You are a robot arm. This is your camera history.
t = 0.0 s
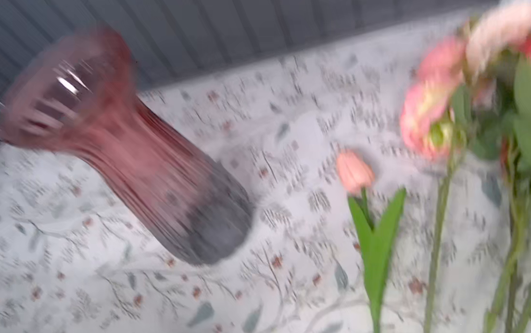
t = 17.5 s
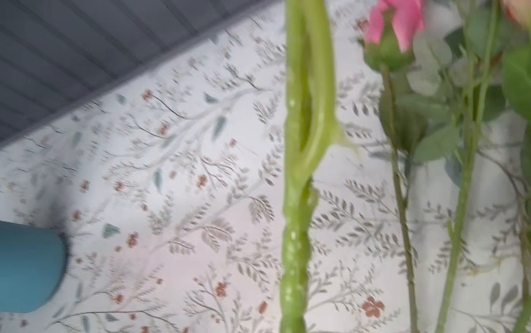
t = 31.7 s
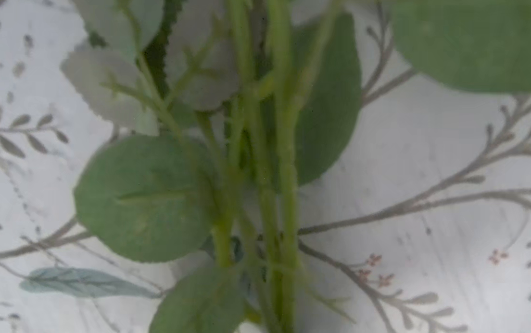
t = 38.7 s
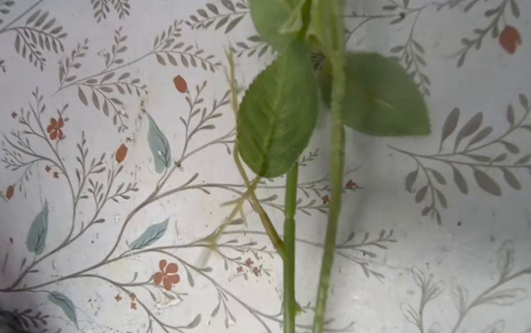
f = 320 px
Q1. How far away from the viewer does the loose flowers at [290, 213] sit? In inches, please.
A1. Somewhere near 6.1 inches.

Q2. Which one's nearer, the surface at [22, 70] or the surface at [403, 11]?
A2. I'd say the surface at [403, 11].

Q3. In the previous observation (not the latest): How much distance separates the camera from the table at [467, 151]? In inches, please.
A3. Depth: 3.1 inches.

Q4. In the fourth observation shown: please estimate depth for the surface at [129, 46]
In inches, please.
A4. Roughly 7.5 inches.

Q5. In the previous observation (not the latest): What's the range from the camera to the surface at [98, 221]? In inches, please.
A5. I'd estimate 3.5 inches.

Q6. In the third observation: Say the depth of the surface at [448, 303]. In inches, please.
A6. It's 3.3 inches away.

